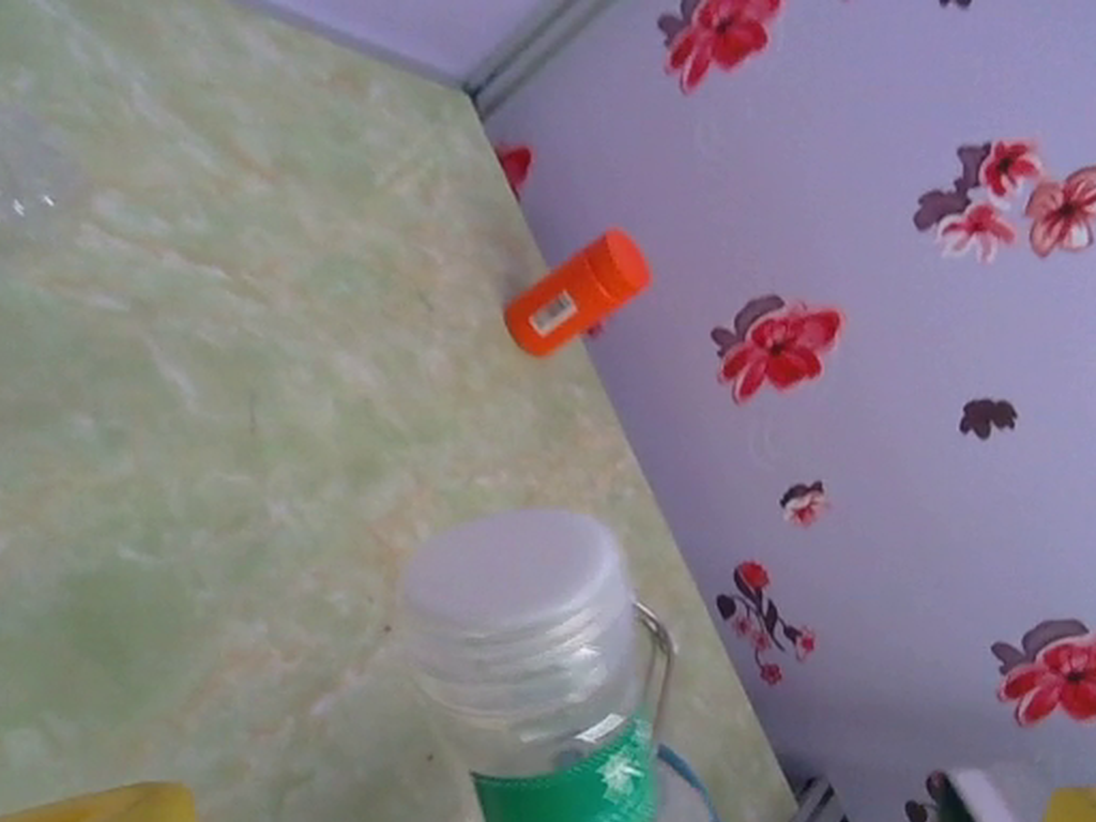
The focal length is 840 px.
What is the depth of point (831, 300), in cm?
70.3
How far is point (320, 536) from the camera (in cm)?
44.2
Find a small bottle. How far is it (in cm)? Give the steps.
Location: (574, 298)
Edge pixels: (515, 340), (639, 251)
Size in the image = sqrt((639 - 515)**2 + (340 - 251)**2) = 153 px
Physical size ~ 11.7 cm
Distance from the camera = focal length * physical size / size in the image = 840 * 11.7 / 153 = 64.2 cm
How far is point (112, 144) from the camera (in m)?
0.437
